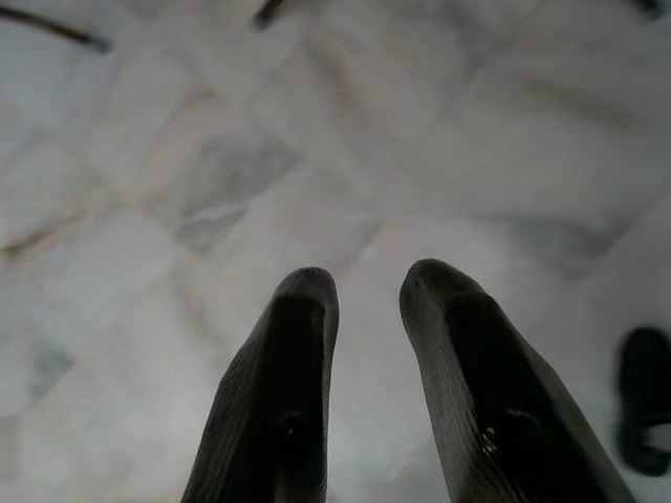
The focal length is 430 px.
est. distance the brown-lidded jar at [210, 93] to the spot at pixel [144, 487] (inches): Not in view.
distance from camera to the spot at pixel [90, 68] (inches): 33.8
camera range to the spot at pixel [291, 121] (inches): 30.9
the marble floor at [157, 157] depth estimate (inches): 32.0
